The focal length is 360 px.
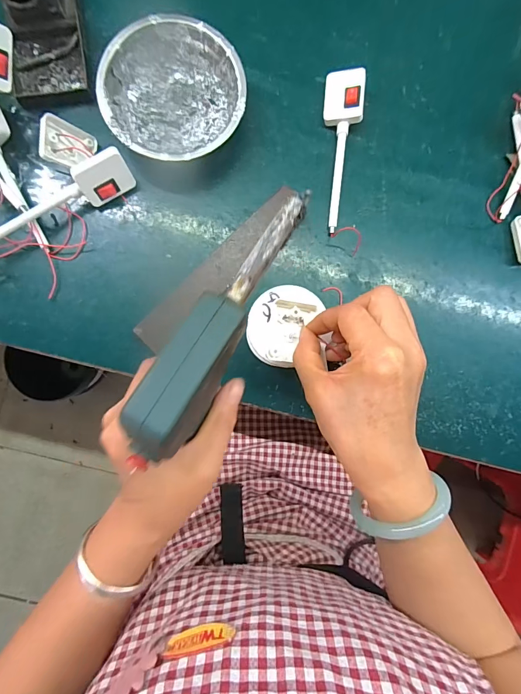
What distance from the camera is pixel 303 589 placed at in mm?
269

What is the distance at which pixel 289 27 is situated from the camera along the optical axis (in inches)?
14.55

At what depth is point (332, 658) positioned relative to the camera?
0.200 meters

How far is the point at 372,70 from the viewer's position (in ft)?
1.220

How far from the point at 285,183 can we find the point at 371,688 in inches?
15.20

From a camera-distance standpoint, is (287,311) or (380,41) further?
(380,41)

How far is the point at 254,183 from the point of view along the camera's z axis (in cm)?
36.7

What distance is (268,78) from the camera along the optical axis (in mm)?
364

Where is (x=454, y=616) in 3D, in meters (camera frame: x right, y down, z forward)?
(0.138, 0.191, 0.259)

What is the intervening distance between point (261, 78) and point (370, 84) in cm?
11.2

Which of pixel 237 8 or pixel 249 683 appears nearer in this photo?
pixel 249 683

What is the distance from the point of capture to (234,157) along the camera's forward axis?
0.364 meters

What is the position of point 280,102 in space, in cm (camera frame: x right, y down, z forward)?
(2.1, -24.6, 36.6)

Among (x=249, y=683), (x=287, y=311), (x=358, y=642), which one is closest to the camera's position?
(x=249, y=683)

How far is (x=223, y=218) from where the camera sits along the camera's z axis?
0.362 meters

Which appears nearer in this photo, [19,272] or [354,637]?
[354,637]

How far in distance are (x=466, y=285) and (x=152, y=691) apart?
40.4 centimetres

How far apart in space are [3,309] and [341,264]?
331 mm

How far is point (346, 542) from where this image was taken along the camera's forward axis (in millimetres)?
437

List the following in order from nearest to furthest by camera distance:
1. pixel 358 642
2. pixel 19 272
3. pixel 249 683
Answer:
pixel 249 683
pixel 358 642
pixel 19 272

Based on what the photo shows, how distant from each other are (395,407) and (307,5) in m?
0.417

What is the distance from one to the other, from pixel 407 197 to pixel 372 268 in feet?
0.269

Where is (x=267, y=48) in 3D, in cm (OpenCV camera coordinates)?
(0.7, -30.0, 36.5)
